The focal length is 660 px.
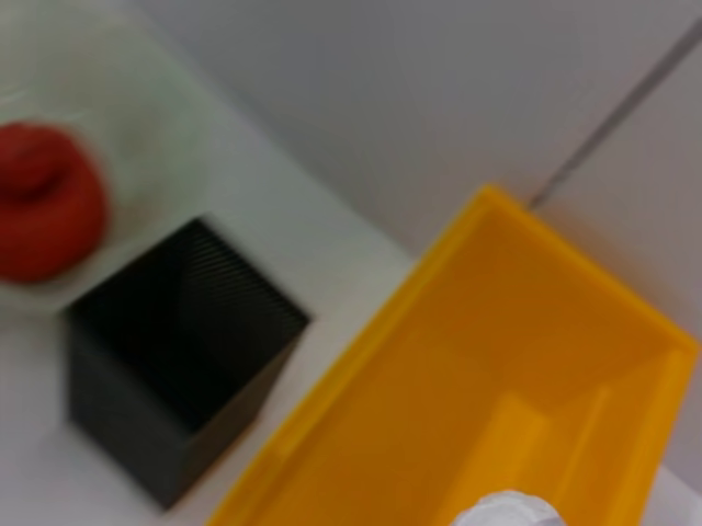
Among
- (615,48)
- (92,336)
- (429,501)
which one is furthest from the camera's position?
(429,501)

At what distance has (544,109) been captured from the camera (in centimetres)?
35.1

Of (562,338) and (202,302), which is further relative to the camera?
(562,338)

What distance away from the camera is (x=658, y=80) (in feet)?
1.026

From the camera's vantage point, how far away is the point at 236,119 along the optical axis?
48.4 cm

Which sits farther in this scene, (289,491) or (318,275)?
(318,275)

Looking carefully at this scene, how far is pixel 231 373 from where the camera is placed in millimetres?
358

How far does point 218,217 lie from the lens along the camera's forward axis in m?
0.433

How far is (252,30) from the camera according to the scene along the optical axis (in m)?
0.448

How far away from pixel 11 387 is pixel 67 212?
9.3cm

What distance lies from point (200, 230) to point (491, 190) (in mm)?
162

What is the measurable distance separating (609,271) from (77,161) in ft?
0.994

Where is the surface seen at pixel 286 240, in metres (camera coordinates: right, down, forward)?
(-0.048, -0.016, 0.442)

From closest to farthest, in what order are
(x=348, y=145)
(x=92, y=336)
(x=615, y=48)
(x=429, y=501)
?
(x=92, y=336) < (x=615, y=48) < (x=429, y=501) < (x=348, y=145)

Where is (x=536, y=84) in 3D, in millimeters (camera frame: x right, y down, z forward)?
(92, -93, 346)

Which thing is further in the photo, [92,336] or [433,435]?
[433,435]

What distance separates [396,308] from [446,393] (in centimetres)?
11.8

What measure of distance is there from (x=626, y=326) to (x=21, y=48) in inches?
15.47

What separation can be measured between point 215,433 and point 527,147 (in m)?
0.223

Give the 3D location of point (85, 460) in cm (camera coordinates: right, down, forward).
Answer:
(-13.4, 9.6, 32.9)

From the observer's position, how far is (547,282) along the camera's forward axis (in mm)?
378

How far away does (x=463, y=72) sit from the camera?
0.366 meters

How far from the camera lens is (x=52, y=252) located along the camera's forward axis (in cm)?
34.9
